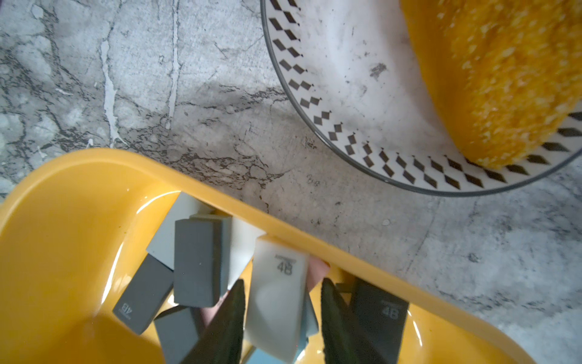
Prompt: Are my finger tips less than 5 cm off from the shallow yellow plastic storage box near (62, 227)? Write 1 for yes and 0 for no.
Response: 0

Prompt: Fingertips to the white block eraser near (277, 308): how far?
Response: about 0.8 cm

